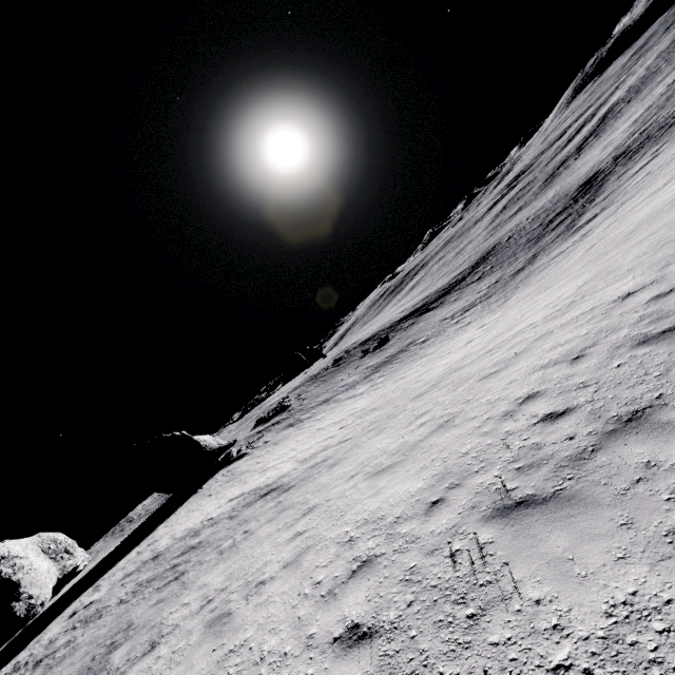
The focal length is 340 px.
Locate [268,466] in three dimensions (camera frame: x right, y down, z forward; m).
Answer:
(-4.13, 7.73, 20.19)

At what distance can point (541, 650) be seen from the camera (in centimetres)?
262

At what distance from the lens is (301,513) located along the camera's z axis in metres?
8.93

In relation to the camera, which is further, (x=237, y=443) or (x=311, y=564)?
(x=237, y=443)

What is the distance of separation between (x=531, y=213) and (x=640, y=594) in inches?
2090

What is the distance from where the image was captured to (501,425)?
240 inches

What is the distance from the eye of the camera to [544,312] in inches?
493

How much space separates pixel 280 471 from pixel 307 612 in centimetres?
1263

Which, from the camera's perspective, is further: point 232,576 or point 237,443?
point 237,443

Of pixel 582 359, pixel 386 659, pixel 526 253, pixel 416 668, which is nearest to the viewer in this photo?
pixel 416 668

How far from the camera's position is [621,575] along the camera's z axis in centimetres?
276

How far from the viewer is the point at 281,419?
35406mm

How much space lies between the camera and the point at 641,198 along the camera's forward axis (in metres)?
20.5

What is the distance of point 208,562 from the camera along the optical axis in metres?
10.3

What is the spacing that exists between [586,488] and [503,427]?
2.26 metres

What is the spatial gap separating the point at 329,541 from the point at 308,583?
0.95 m

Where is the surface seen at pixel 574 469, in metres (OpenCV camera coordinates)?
(2.88, 1.61, 4.11)

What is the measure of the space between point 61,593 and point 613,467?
106ft

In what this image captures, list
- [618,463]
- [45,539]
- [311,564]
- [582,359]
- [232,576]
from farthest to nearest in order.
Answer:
[45,539] > [232,576] > [582,359] > [311,564] > [618,463]

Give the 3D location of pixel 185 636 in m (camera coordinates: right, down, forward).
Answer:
(-2.97, 5.82, 6.57)

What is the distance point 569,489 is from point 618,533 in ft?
2.61

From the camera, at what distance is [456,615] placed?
3.30 meters

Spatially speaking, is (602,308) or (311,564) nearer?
(311,564)
